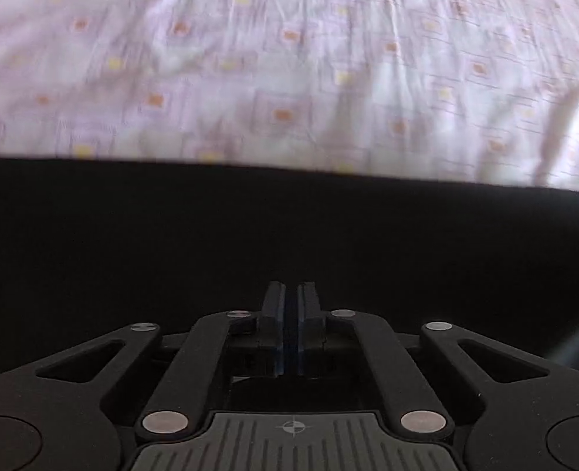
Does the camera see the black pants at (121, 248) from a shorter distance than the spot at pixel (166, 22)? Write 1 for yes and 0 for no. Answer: 1
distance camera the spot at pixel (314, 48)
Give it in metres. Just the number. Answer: 0.33
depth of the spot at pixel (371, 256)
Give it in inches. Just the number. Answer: 10
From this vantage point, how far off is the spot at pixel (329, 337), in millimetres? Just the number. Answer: 102
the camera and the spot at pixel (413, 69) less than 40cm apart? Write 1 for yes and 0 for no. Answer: 1
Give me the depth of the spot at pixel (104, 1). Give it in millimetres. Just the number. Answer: 315
